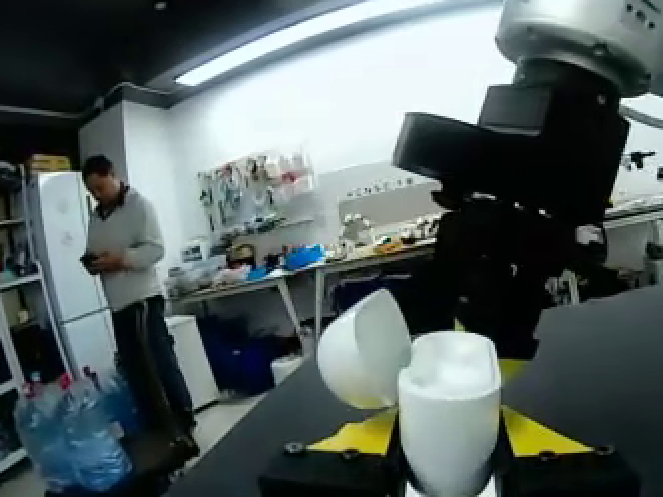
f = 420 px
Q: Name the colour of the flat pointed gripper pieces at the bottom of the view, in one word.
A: Yellow
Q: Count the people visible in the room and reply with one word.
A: One
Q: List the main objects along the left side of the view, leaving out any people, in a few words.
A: shelves, tall white cabinet, large plastic bottles
Q: Can you see whether point (301, 211) or the open earbud case located at (447, 419) is farther from the camera?
A: point (301, 211)
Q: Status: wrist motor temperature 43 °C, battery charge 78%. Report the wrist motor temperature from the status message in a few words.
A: 43 °C
